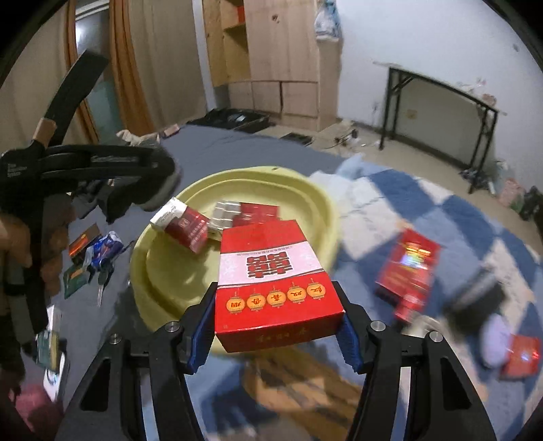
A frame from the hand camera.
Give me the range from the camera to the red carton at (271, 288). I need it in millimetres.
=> 101 mm
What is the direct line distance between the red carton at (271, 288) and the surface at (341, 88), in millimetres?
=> 2247 mm
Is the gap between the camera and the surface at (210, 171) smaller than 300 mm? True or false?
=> false
